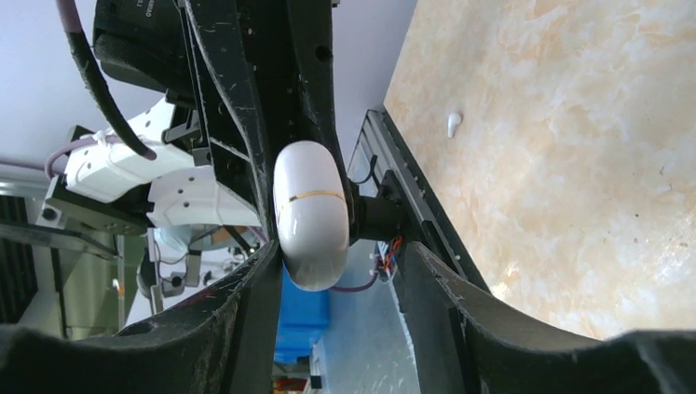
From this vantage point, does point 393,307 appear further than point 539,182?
Yes

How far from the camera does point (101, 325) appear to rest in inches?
162.30

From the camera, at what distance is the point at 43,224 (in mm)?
782

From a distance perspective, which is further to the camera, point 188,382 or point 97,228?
point 97,228

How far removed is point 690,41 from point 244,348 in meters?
0.301

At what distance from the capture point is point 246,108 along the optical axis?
0.168 m

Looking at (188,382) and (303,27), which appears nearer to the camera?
(188,382)

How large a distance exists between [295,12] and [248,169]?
7.7cm

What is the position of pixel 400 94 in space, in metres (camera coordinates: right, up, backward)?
(0.088, 0.172, -0.673)

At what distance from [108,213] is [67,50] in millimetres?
387

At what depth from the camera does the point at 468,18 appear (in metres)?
0.491

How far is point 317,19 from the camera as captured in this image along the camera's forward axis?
0.187 m

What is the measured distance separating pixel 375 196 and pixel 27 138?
0.658 metres

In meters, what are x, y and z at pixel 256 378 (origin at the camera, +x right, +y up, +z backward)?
(-0.023, -0.046, -0.103)

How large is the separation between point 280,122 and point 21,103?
29.86 inches

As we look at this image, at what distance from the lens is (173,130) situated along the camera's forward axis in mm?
347

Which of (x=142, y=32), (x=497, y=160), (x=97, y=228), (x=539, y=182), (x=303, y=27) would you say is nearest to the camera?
(x=303, y=27)

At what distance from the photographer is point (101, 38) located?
24.0 cm

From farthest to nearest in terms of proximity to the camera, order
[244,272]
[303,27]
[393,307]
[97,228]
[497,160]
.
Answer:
[393,307], [97,228], [497,160], [303,27], [244,272]

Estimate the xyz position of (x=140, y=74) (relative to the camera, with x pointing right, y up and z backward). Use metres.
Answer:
(-0.139, 0.083, -0.271)

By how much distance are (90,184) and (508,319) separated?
0.463 meters

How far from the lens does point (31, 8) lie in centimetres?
63.3

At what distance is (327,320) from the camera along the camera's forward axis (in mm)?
870
